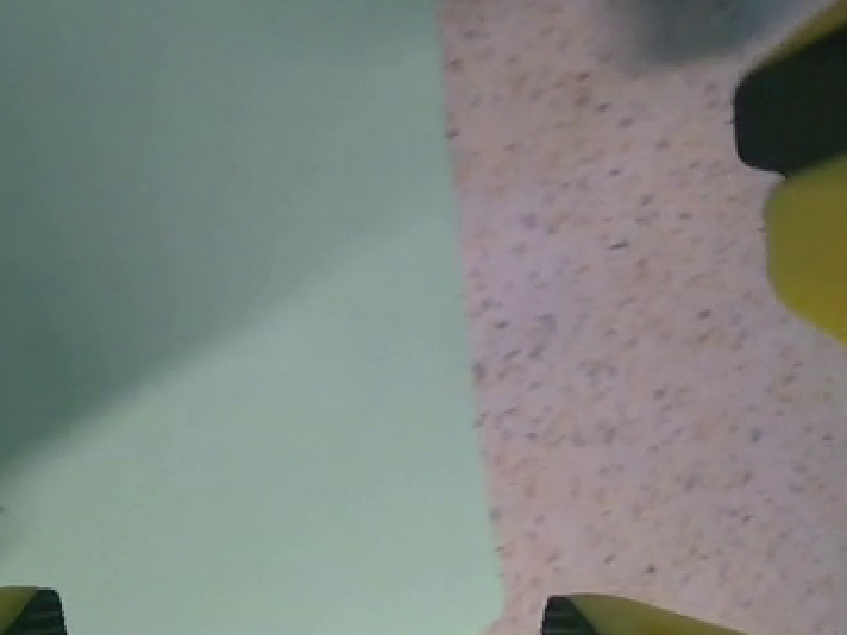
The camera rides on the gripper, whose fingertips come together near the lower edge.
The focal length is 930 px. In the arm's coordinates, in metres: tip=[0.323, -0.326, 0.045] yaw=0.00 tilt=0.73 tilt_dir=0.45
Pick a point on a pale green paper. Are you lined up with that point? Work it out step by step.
Pale green paper: pixel (48, 10)
Going straight down, the gripper lands at: (136, 521)
Offset right in the image: about -0.009 m
Offset up in the image: about 0.063 m
Image right, in the arm's axes = (cos(yaw), sin(yaw)) = (cos(0.00), sin(0.00)) = (1.000, 0.000)
Image up, in the arm's axes = (-sin(yaw), cos(yaw)) = (0.000, 1.000)
Move = offset right * image right + offset up * image up = -0.009 * (1.000, 0.000) + 0.063 * (0.000, 1.000) = (-0.009, 0.063) m
Target = tip + move = (0.323, -0.326) + (-0.009, 0.063) = (0.314, -0.263) m
Length of the move = sqrt((-0.009)^2 + 0.063^2) = 0.064 m
Lined up (within 0.02 m)? 0.064 >= 0.02, so no
